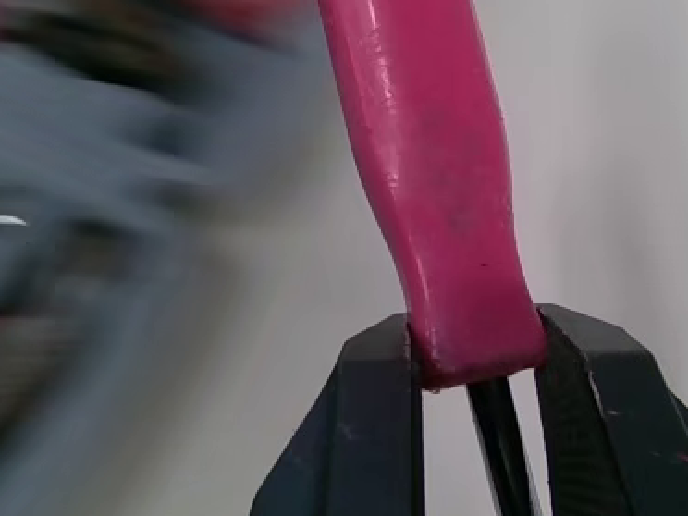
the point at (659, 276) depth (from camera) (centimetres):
17.6
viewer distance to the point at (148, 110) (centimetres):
19.1
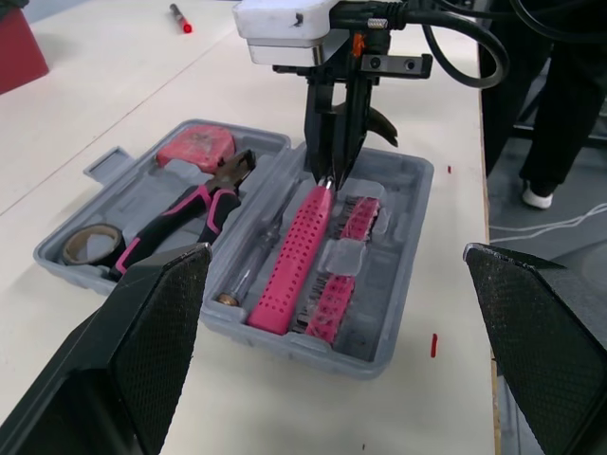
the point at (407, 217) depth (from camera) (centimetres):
28.1
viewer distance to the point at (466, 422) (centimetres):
19.0
